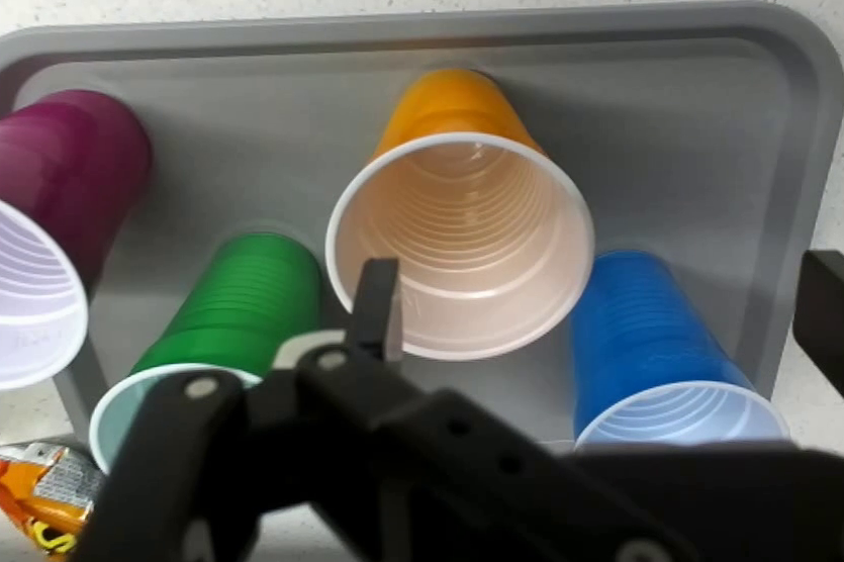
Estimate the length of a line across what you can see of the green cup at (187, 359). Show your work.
Physical span: about 13.6 cm
Edge pixels: (91, 444), (309, 252)
Span in the image = sqrt((309 - 91)^2 + (444 - 252)^2) = 290 px
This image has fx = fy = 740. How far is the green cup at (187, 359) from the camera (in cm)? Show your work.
Distance from the camera = focal length * physical span / span in the image = 740 * 13.6 / 290 = 34.7 cm
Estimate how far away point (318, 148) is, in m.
0.365
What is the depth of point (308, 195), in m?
0.378
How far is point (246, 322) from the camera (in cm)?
31.1
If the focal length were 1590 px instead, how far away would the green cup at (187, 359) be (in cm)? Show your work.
Distance from the camera = focal length * physical span / span in the image = 1590 * 13.6 / 290 = 74.6 cm
